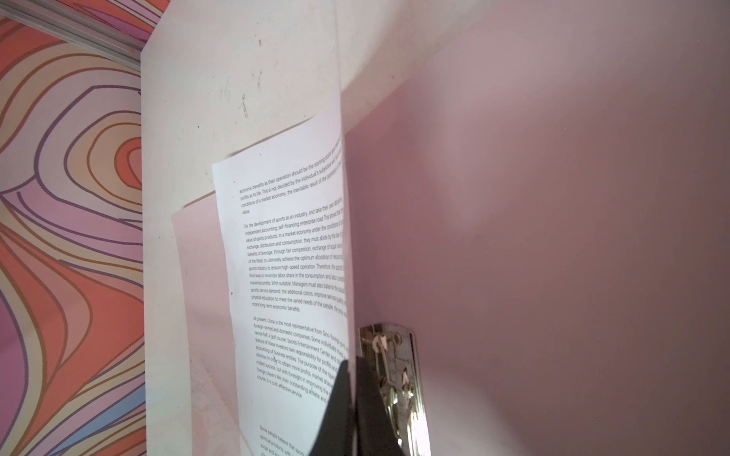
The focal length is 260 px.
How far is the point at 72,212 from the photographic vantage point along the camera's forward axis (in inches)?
15.63

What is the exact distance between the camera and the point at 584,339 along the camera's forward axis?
3.48 inches

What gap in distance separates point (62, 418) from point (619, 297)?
0.630 metres

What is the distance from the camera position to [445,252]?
0.116 metres

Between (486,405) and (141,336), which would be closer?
(486,405)

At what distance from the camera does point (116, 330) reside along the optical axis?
1.391ft

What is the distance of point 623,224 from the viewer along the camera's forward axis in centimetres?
8.2

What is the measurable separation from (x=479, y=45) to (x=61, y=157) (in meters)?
0.579

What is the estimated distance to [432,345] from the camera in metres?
0.122

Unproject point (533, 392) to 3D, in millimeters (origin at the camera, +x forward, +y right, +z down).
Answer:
(98, 70, 59)

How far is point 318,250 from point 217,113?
0.637ft

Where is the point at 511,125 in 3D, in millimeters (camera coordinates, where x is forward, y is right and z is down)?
(100, 63, -38)

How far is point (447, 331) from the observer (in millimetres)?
118

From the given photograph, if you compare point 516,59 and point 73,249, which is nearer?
point 516,59

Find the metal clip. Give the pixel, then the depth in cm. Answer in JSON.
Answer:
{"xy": [394, 375], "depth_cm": 13.4}

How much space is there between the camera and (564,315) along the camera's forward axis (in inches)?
3.61

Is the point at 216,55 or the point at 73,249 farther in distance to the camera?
the point at 73,249

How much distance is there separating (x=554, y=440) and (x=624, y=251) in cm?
6.8
